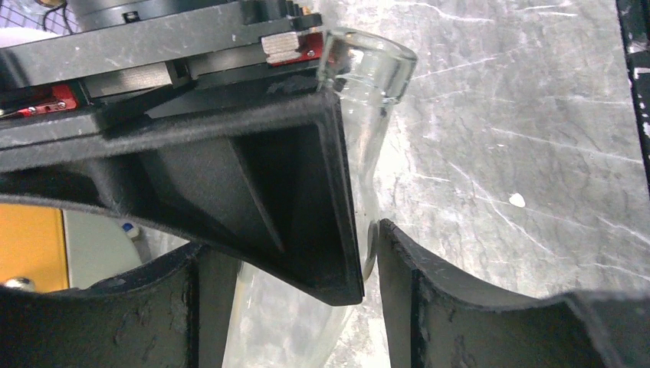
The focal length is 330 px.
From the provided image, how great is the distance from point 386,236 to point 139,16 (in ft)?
0.336

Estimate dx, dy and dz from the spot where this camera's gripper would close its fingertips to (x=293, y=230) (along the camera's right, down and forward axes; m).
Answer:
(-0.003, -0.004, -0.050)

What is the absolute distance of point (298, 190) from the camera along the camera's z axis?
0.299 ft

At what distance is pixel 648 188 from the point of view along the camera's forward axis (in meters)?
0.208

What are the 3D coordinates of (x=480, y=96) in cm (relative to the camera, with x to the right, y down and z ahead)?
(12.5, -7.2, 26.3)

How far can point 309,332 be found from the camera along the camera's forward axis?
287 millimetres

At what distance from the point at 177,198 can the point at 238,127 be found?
36 millimetres

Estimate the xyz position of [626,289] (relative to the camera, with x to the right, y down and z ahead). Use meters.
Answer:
(0.187, 0.064, 0.203)

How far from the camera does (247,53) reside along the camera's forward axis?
0.106 metres

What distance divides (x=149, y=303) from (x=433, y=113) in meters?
0.260

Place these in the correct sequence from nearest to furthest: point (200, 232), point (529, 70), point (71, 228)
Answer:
point (200, 232)
point (529, 70)
point (71, 228)

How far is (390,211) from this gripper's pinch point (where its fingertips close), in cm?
14.2

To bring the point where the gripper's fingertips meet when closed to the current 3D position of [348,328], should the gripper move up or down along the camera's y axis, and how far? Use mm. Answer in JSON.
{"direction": "down", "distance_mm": 100}

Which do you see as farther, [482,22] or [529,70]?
[482,22]

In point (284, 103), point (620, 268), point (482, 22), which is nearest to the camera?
point (284, 103)

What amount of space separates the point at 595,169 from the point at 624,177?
16 mm

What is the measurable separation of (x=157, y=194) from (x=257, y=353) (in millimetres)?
261

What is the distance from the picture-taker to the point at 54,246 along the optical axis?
297mm

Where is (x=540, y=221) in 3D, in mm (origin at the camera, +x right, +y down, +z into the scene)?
(151, 25, 229)

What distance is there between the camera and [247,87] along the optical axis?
0.365ft

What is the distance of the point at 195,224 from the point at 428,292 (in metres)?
0.067

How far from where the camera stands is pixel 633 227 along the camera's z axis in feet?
0.678

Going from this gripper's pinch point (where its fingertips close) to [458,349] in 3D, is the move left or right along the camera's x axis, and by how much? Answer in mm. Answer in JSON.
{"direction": "right", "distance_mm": 31}

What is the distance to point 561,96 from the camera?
0.238m

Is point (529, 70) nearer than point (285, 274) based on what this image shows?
No

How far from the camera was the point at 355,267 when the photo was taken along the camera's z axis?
10.6 cm

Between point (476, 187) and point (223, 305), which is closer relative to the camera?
point (223, 305)
